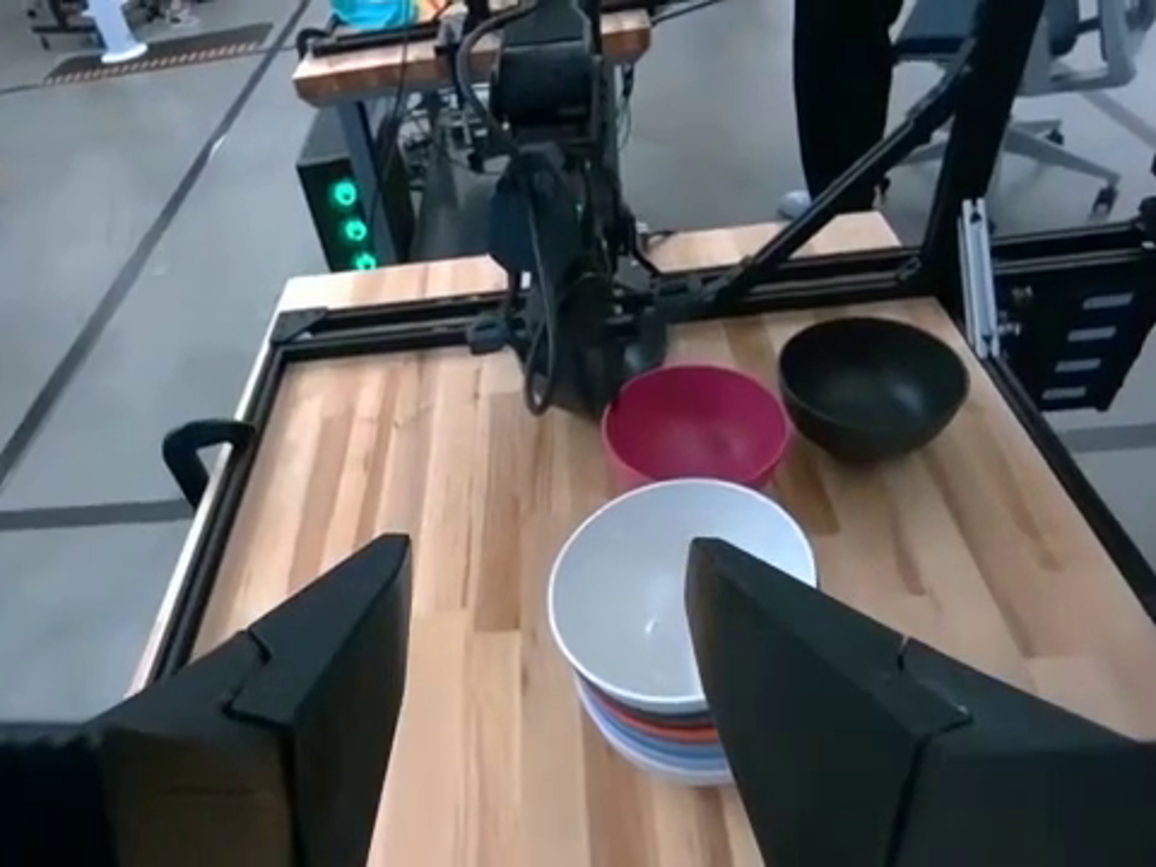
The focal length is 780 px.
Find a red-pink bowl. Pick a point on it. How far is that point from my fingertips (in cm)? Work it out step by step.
Where the fingertips would meet: pixel (564, 576), depth ≈ 11.0 cm
Red-pink bowl: pixel (697, 425), depth ≈ 70.3 cm
Forward = object depth - fingertip depth = 70.3 - 11.0 = 59.3 cm
Right of the fingertips ≈ 17.5 cm
Down from the fingertips ≈ -3.3 cm
Straight-line distance = √(forward² + right² + down²) = √(59.3² + 17.5² + (-3.3)²) = 61.9 cm
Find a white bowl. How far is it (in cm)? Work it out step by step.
Position in the image: (617, 574)
Opposite edges: (588, 678), (755, 492)
Size in the image = √((755 - 588)² + (678 - 492)²) = 250 px
Physical size ≈ 15.1 cm
Distance from the camera = focal length × physical size / size in the image = 780 × 15.1 / 250 = 47.1 cm
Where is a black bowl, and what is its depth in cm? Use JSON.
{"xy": [875, 376], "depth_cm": 70.7}
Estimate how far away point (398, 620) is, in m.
0.093
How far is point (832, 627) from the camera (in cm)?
7.8
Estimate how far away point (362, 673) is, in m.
0.077
